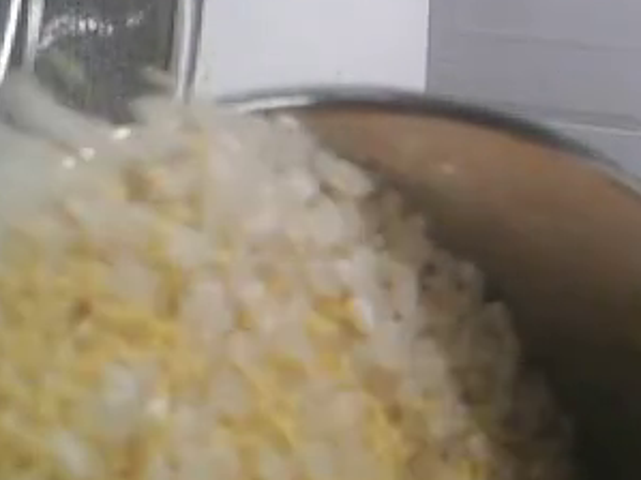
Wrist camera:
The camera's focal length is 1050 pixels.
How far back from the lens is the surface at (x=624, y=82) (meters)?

Roughly 0.825 meters from the viewpoint.

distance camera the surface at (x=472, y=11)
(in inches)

Somewhere near 34.4 inches.

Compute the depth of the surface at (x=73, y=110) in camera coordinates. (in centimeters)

About 20.1 centimeters from the camera.

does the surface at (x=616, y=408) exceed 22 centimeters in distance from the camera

nope

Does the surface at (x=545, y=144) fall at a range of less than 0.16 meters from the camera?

yep

